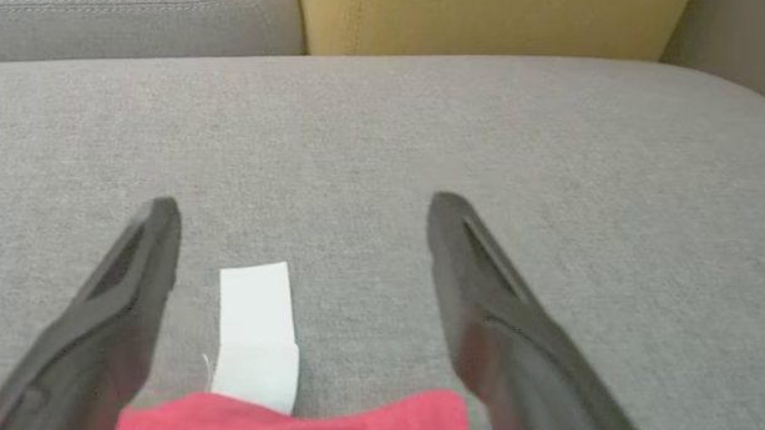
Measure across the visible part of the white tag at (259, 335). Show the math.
Real size: about 2.5 cm
Endpoints: (220, 332), (295, 339)
Apparent size = sqrt((295 - 220)^2 + (339 - 332)^2) = 75 px
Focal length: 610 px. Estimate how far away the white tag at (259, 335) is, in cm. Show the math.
Depth = focal length * real size / apparent size = 610 * 2.5 / 75 = 20.3 cm
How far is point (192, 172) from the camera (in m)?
0.275
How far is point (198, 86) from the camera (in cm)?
34.6
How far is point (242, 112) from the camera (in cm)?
32.0
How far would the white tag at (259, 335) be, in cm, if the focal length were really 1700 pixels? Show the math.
Depth = focal length * real size / apparent size = 1700 * 2.5 / 75 = 56.7 cm
